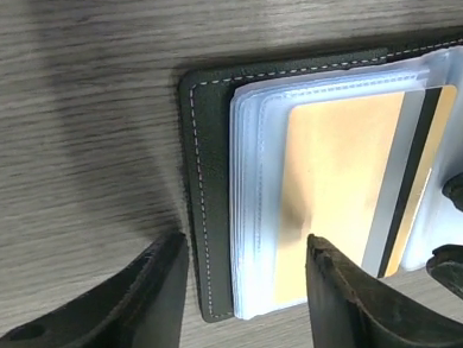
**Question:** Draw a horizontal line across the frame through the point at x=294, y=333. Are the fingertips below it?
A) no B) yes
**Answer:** A

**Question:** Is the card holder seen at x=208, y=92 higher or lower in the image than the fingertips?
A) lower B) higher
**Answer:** B

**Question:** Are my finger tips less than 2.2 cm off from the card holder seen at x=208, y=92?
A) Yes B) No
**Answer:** B

